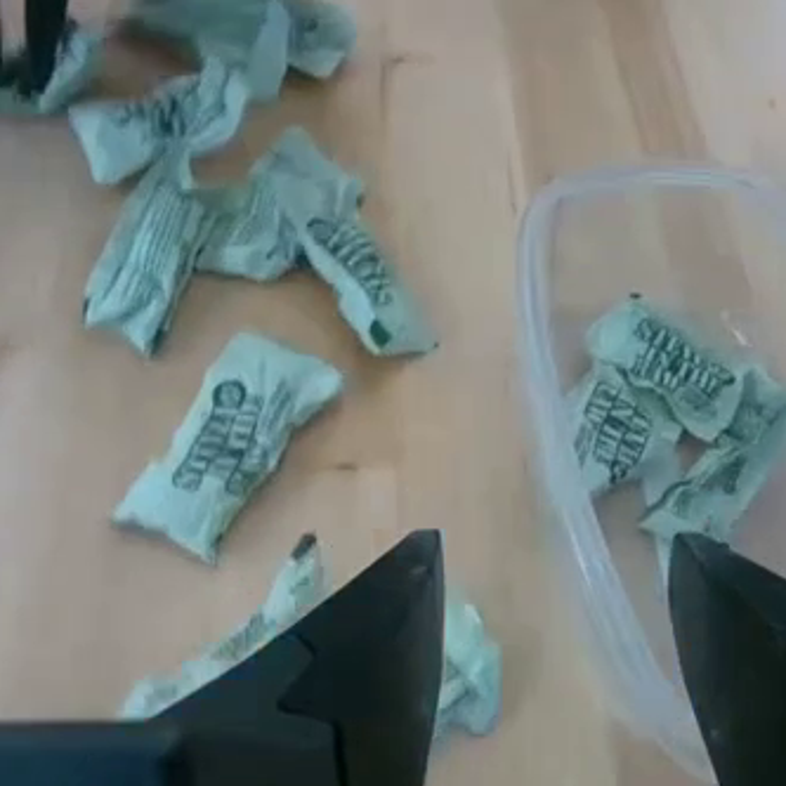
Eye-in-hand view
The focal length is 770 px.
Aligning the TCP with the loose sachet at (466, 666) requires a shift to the left.
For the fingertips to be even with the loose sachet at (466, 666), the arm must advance 4.4 centimetres.
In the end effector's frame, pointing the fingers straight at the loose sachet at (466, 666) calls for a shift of 1.6 centimetres to the left and 5.0 centimetres down.
